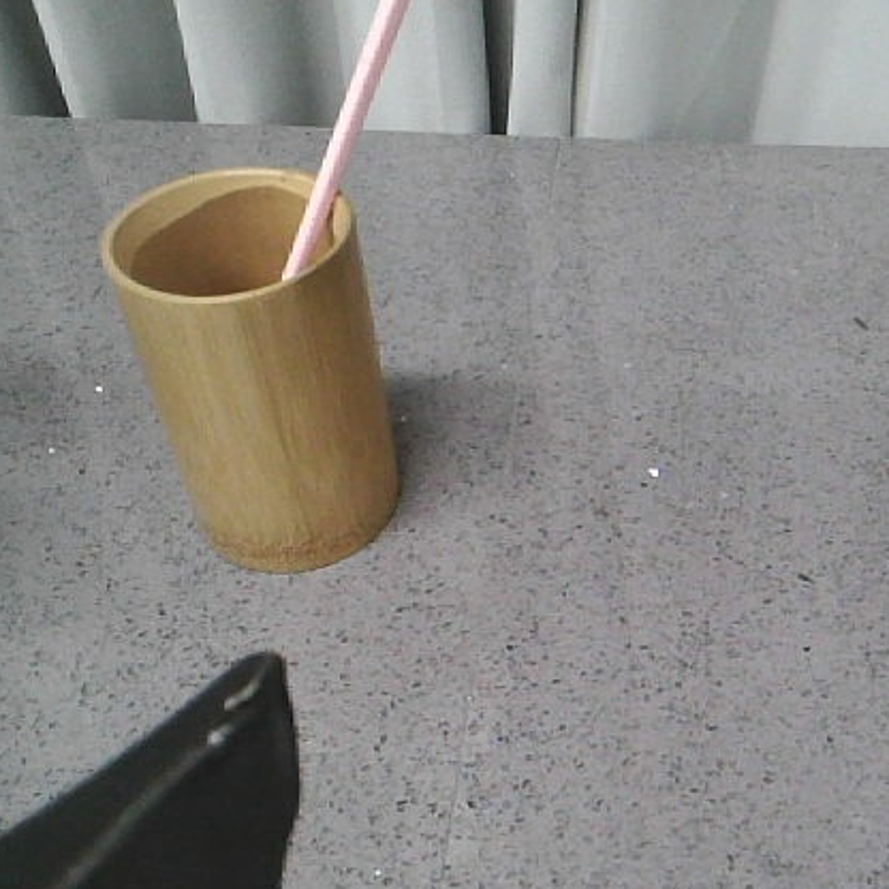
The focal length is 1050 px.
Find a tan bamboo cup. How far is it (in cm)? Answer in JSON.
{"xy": [261, 366], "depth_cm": 33.3}
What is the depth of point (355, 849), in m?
0.325
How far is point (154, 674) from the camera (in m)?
0.370
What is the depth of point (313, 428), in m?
0.359
